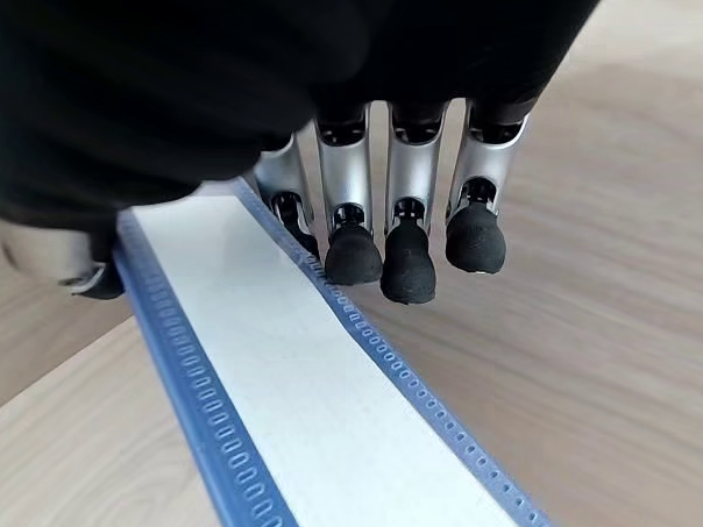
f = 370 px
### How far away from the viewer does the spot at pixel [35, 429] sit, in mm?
215 mm

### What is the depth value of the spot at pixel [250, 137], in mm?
67 mm

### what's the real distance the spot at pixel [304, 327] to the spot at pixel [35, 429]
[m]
0.245 m

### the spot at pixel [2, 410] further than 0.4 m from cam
No

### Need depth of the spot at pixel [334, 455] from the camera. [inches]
2.8 in

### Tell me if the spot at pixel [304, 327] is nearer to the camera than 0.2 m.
Yes

